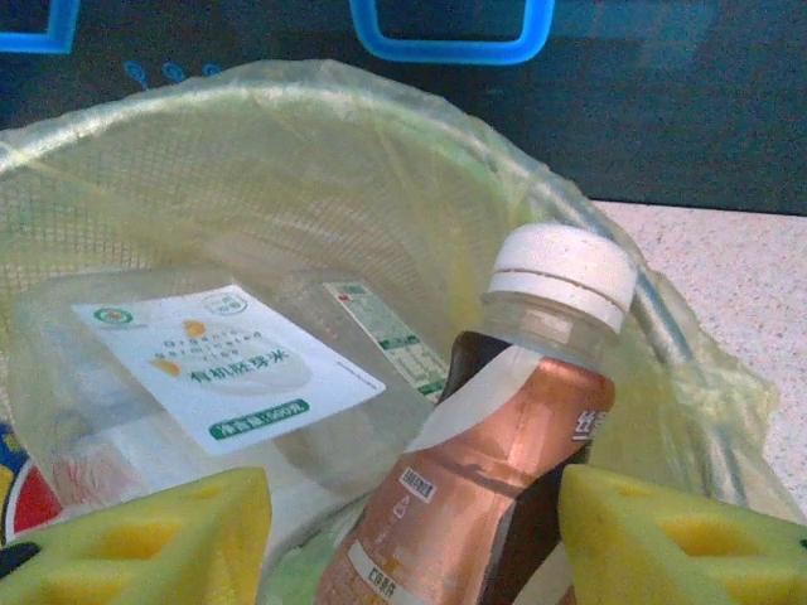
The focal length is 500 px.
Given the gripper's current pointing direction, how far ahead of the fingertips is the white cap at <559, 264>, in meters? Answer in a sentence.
The gripper's remaining advance to be level with the white cap at <559, 264> is 0.027 meters.
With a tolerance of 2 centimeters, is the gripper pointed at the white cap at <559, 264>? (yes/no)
no
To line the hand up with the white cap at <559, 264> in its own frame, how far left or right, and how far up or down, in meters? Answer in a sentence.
The in-plane displacement from the gripper axis to the white cap at <559, 264> amounts to 0.030 meters right and 0.035 meters up.
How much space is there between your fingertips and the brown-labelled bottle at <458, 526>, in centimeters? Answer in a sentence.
Measured at the fingertips, my distance to the brown-labelled bottle at <458, 526> is 1.1 centimeters.
